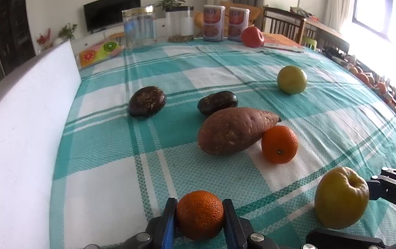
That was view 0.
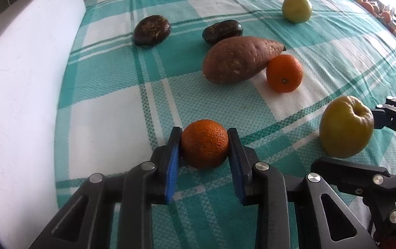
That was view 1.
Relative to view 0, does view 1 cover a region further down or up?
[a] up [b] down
b
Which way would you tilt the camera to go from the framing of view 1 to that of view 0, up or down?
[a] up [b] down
a
